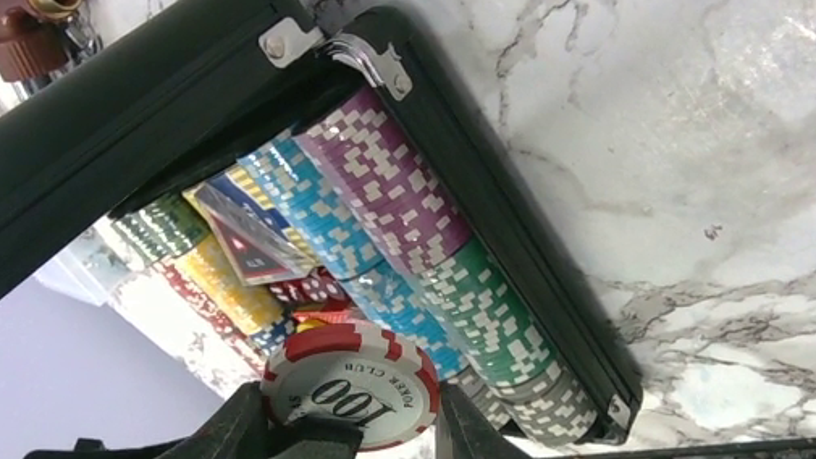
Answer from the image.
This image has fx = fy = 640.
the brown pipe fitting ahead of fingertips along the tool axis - 0.224 meters.
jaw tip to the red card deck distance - 0.205 meters.
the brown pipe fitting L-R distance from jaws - Left by 0.162 meters.
